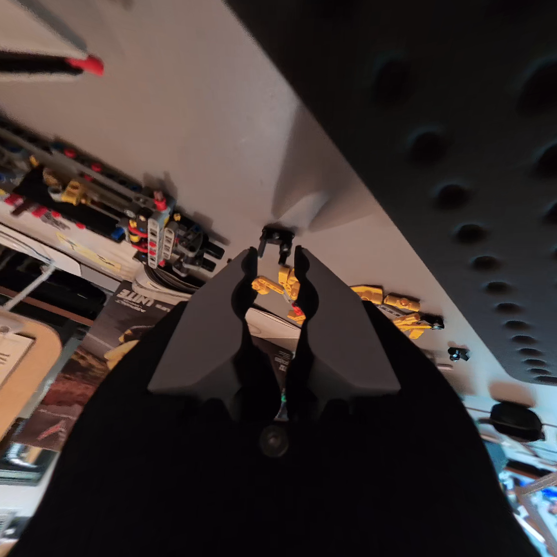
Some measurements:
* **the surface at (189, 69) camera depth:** 3.6 inches.
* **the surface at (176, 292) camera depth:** 11.1 inches.
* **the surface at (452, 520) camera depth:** 1.6 inches.
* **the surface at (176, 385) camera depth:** 2.5 inches.
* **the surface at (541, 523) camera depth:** 30.2 inches.
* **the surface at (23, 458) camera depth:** 112.1 inches.
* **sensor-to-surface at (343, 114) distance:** 2.8 inches.
